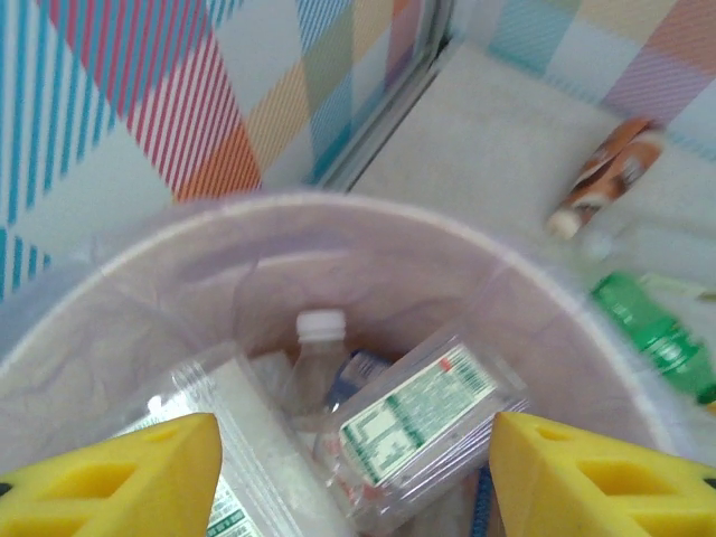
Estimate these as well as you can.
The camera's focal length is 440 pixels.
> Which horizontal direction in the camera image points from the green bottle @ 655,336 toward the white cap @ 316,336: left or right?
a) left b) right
a
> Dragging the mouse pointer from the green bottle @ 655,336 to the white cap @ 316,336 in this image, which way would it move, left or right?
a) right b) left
b
